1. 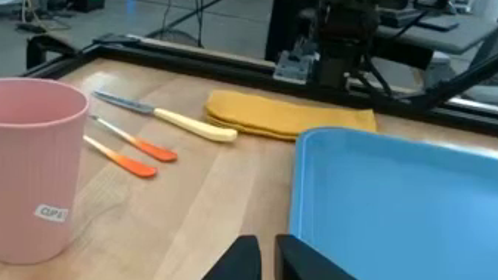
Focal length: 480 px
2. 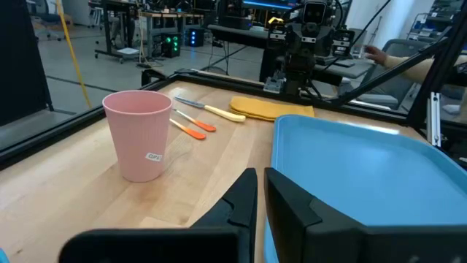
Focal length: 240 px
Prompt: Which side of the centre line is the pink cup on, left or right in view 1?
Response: left

